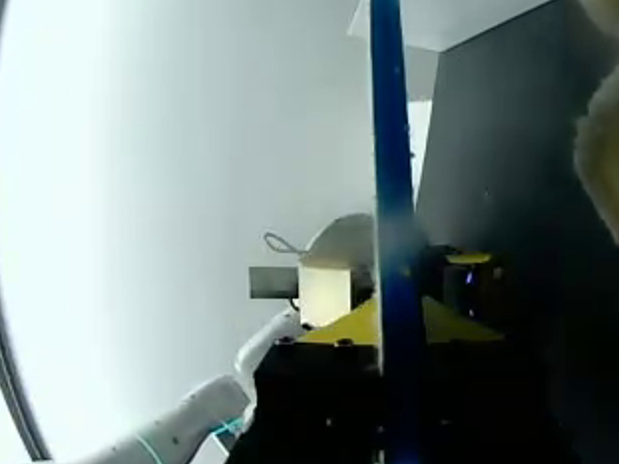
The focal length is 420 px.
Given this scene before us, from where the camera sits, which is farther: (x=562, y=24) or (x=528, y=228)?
(x=528, y=228)

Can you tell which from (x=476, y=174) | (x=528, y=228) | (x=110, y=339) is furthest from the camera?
(x=110, y=339)

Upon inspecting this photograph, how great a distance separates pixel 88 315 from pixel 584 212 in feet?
6.266

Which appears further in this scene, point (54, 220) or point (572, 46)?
point (54, 220)

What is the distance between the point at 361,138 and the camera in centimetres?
142.7

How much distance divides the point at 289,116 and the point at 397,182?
1373 millimetres

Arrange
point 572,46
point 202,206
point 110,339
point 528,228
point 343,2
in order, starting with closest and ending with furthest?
point 572,46 < point 528,228 < point 343,2 < point 202,206 < point 110,339

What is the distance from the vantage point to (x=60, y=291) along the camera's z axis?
5.409ft

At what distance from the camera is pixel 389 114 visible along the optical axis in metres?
0.097

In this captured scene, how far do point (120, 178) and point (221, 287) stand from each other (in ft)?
1.859

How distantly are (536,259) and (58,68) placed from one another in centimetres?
175.6

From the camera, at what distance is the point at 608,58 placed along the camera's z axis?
7.17 inches

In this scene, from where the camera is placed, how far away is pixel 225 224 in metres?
1.538

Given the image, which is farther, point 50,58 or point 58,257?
point 58,257

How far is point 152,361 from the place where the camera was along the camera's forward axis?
1.728m

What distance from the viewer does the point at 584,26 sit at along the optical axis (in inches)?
8.05

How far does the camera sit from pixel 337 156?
1.449 m

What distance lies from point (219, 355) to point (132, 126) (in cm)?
96.6

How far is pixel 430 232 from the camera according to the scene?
1.770ft

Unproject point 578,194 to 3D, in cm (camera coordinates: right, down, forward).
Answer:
(16.2, -1.8, 21.7)

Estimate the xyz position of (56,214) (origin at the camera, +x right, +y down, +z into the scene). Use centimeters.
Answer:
(-108.2, -1.7, 155.1)

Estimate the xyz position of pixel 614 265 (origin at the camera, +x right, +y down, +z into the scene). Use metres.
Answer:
(0.157, 0.025, 0.180)

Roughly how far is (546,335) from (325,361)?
0.734 ft
